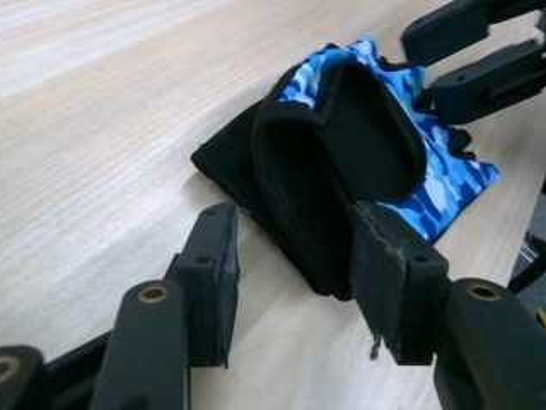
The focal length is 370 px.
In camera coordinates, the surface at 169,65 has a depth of 6 in.
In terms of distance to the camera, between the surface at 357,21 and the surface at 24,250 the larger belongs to the surface at 357,21.
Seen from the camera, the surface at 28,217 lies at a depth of 4 in.
